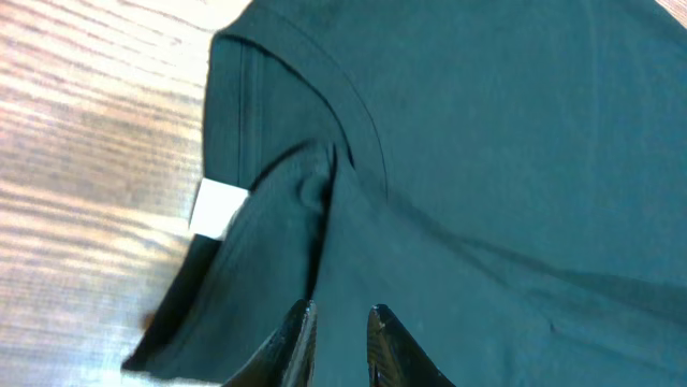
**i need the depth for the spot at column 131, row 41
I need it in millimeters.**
Estimated at 167 mm.

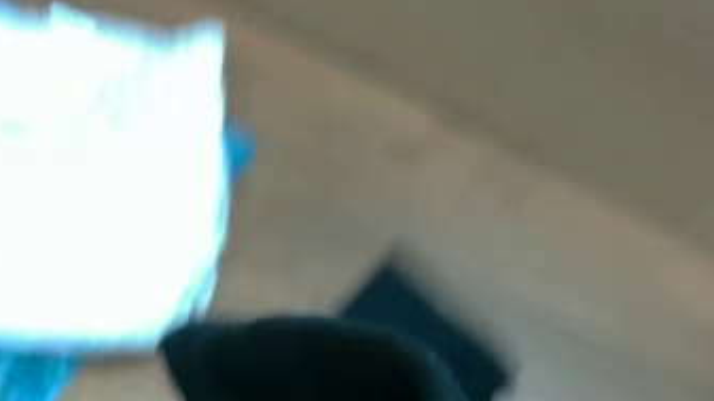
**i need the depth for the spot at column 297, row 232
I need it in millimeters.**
Estimated at 560 mm.

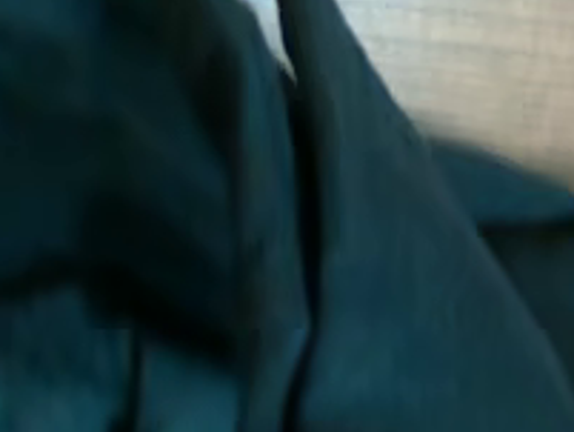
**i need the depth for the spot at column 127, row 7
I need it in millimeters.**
Estimated at 186 mm.

